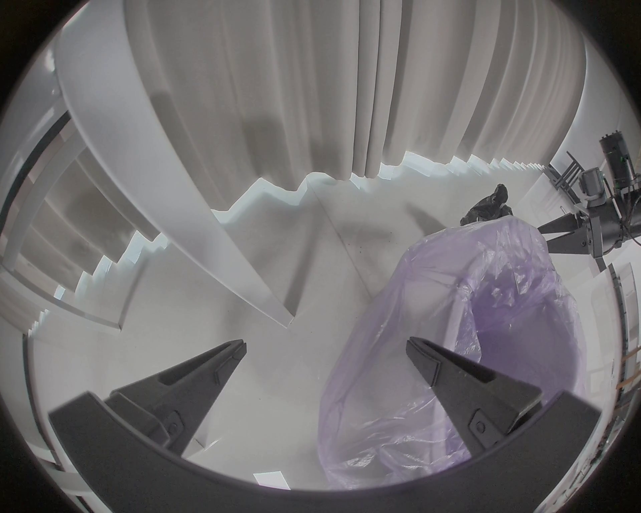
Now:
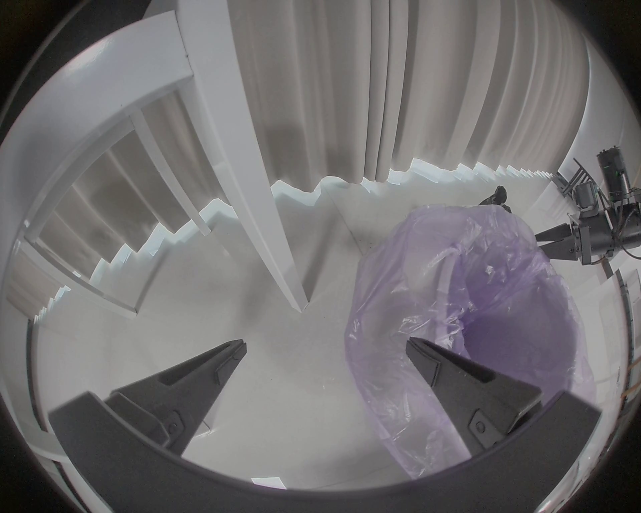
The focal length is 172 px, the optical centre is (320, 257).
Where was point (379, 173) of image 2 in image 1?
[369, 168]
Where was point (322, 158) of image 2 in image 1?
[306, 153]
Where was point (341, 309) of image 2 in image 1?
[329, 322]
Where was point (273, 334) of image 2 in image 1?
[259, 351]
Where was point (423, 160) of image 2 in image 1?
[415, 153]
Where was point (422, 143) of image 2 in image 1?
[414, 136]
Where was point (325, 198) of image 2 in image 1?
[310, 196]
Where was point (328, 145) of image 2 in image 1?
[312, 138]
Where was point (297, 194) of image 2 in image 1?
[280, 193]
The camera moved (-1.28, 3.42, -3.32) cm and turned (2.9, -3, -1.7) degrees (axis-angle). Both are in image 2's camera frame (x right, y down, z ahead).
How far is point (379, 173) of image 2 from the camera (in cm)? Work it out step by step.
Same point in image 1: (369, 168)
Lens distortion: too large to triangulate
Depth by eye ≈ 48.3 cm
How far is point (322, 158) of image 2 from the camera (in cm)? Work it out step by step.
Same point in image 1: (306, 153)
Lens distortion: too large to triangulate
Depth by eye ≈ 47.5 cm
